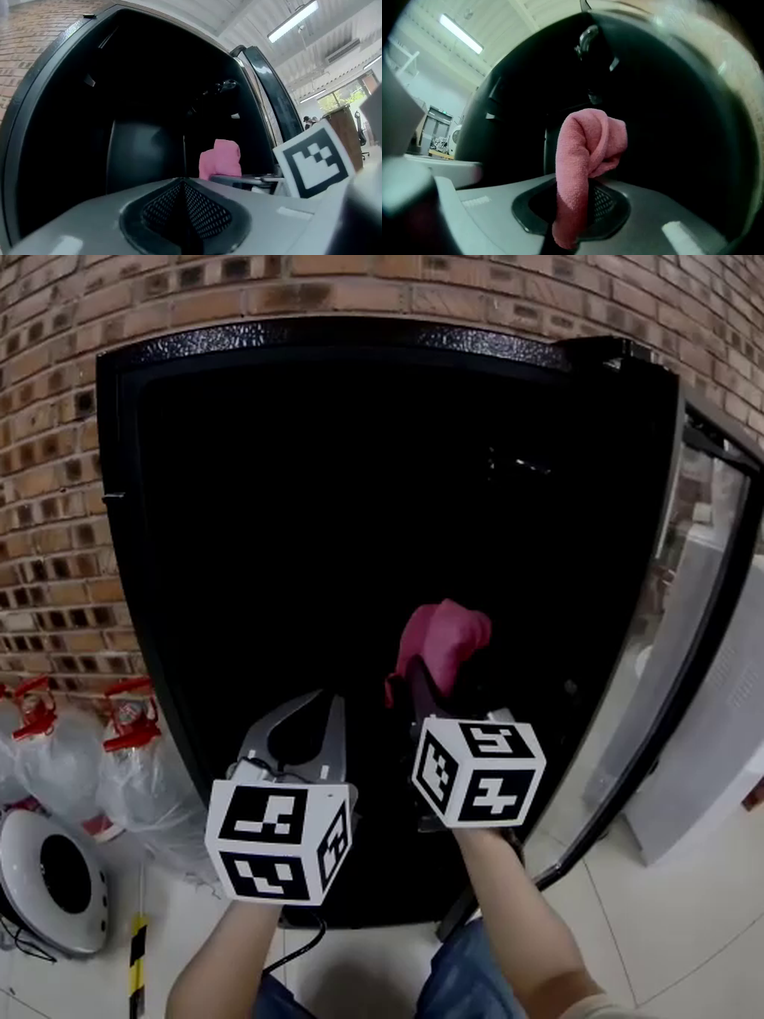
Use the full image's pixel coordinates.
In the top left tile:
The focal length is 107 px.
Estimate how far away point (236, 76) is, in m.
0.26
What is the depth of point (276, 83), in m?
0.18
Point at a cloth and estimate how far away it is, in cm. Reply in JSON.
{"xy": [220, 158], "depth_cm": 17.8}
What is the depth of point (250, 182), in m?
0.11
